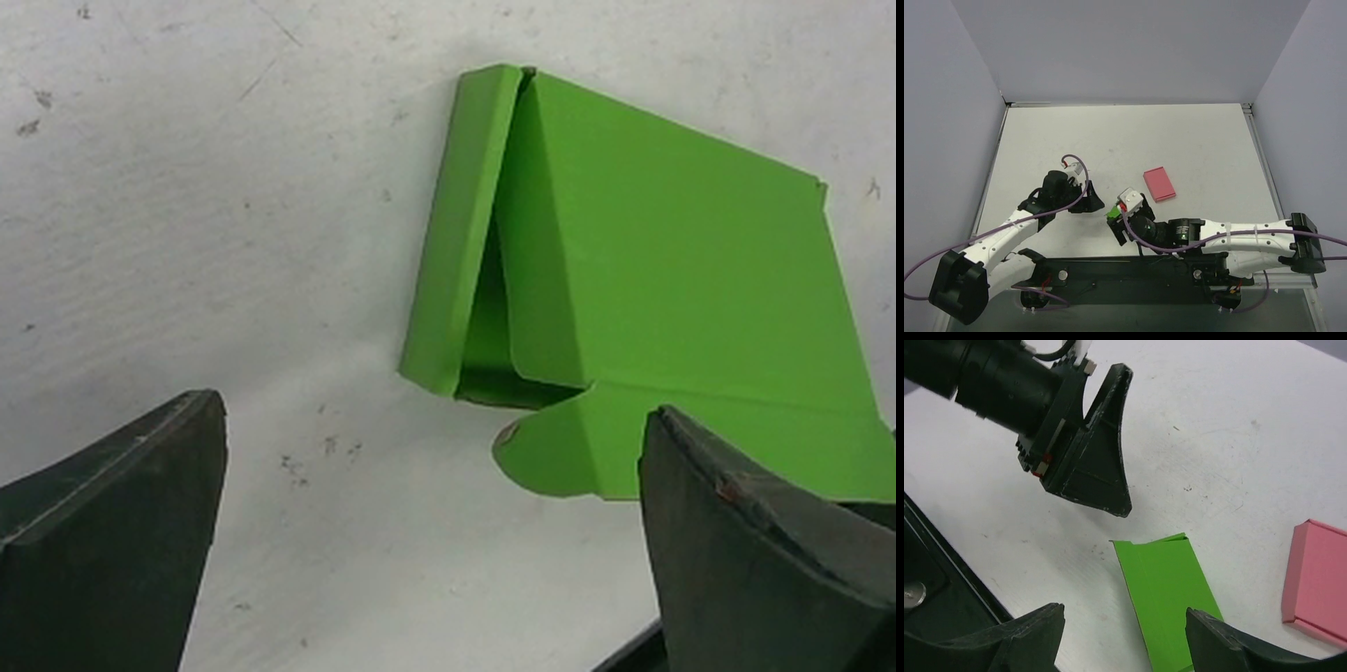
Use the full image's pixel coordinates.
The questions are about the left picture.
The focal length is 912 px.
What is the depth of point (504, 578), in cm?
26.9
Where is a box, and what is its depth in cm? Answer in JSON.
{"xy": [673, 294], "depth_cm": 21.5}
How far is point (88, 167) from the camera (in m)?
0.188
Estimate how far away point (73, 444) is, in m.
0.195
